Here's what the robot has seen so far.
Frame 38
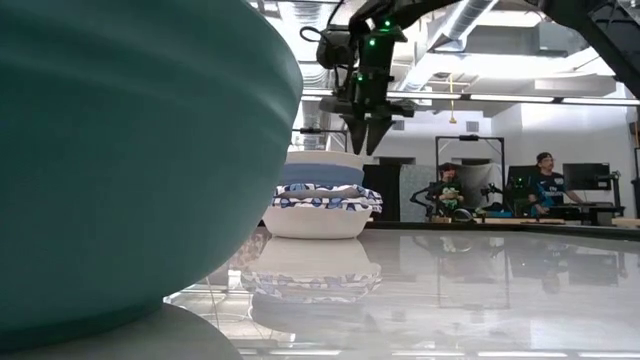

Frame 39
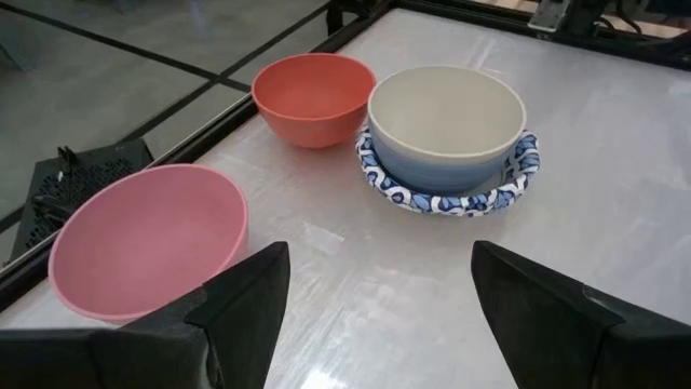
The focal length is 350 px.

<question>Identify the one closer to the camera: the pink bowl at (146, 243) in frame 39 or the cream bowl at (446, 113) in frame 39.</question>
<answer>pink bowl</answer>
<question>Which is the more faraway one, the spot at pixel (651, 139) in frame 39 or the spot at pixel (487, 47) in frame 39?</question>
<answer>spot at pixel (487, 47) in frame 39</answer>
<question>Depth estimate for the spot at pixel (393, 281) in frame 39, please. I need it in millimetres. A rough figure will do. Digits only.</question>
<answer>329</answer>
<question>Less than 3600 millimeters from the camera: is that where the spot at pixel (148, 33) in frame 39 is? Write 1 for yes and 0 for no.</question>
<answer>1</answer>
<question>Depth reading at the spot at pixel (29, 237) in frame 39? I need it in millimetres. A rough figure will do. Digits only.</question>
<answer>656</answer>
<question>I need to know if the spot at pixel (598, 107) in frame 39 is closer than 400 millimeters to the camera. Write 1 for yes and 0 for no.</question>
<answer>0</answer>
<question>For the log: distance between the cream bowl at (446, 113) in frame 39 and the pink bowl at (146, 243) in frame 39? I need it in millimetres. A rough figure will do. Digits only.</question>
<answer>343</answer>
